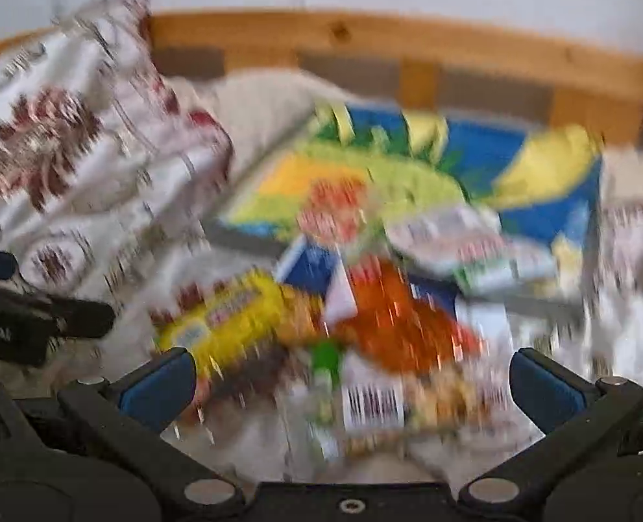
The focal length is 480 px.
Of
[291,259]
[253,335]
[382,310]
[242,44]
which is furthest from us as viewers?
[242,44]

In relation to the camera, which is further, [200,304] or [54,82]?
[54,82]

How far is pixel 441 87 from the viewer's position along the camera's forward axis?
0.56 m

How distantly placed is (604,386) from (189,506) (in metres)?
0.08

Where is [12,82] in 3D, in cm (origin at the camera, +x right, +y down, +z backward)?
(-37.9, -20.8, -47.2)

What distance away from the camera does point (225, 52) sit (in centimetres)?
63.8

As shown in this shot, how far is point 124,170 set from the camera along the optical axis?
50.0cm

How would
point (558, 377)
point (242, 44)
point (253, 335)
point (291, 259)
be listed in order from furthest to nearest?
point (242, 44) > point (291, 259) > point (253, 335) > point (558, 377)

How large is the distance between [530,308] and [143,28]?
63.8 cm

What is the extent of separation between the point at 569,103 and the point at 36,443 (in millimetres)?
590

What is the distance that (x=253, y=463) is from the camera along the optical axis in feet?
0.87

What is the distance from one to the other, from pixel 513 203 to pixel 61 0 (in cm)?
91.6

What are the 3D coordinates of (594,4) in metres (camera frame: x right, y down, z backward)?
(0.341, -0.322, -0.479)

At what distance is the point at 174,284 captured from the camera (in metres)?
0.41

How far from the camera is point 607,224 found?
385mm

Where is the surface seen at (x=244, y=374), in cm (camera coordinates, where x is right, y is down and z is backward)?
(-5.3, 7.8, -32.7)

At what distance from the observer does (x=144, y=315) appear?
1.227ft

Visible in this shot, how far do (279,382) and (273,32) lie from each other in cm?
47.8

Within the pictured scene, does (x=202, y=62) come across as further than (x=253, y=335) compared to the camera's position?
Yes

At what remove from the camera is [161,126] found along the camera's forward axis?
1.758ft

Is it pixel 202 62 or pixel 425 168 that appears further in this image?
pixel 202 62

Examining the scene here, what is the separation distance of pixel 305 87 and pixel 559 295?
0.42 m

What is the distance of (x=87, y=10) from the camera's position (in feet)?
1.81
